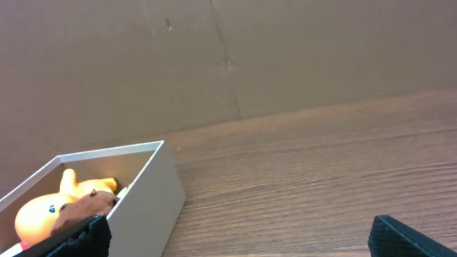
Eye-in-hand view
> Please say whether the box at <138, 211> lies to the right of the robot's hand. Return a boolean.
False
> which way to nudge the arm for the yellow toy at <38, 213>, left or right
Left
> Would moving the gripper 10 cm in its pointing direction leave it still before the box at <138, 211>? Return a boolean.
True
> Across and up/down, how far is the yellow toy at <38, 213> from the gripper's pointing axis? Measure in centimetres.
22.1 cm to the left / 13.8 cm down
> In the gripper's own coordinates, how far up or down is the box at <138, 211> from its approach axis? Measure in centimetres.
13.2 cm down
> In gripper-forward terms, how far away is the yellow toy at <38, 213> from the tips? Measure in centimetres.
16.3 cm
